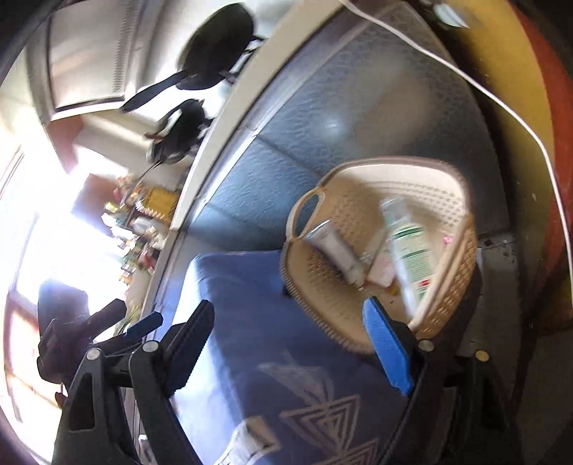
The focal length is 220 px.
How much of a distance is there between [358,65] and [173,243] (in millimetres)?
1008

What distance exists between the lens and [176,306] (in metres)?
0.905

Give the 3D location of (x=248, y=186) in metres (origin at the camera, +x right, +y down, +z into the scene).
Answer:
(-0.108, -0.159, 0.583)

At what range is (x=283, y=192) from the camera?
58.3 centimetres

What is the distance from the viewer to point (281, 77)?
280 millimetres

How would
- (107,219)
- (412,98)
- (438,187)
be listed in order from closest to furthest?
(438,187) < (412,98) < (107,219)

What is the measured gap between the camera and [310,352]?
10.10 inches

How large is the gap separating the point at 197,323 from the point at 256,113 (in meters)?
0.393

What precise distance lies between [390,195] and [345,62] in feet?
0.742

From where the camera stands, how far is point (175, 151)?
0.703 metres

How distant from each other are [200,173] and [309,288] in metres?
0.447

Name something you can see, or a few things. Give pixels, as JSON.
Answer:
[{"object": "bottle", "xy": [408, 255]}, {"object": "carton", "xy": [334, 250]}]

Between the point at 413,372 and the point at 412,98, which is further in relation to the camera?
the point at 412,98

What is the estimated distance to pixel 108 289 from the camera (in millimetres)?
1138

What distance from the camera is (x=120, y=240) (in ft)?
4.073

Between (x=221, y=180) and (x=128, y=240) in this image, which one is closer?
(x=221, y=180)

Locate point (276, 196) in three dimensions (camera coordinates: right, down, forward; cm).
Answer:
(-3.2, -13.4, 60.2)

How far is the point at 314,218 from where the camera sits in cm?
40.8
